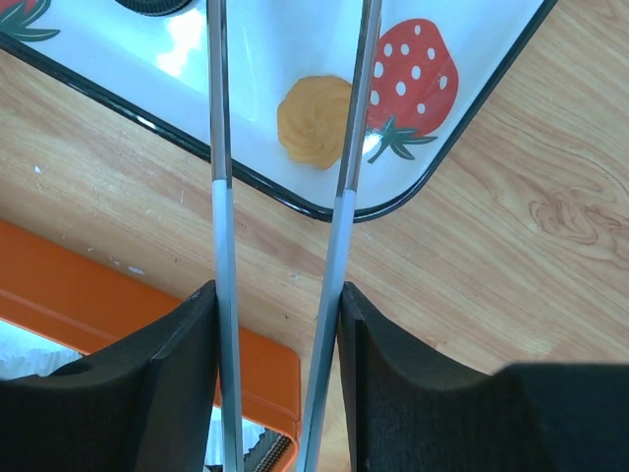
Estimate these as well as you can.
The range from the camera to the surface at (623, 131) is 21.2 centimeters.
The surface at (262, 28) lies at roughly 18.1 centimeters from the camera.
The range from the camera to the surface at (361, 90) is 12.5 centimeters.
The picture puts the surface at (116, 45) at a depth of 18.0 centimeters.
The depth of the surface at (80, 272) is 21.2 centimeters.
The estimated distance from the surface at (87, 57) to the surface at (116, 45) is 1.4 centimeters.
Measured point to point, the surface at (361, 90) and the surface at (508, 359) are 21.2 centimeters apart.
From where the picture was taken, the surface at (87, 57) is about 18.0 centimeters away.
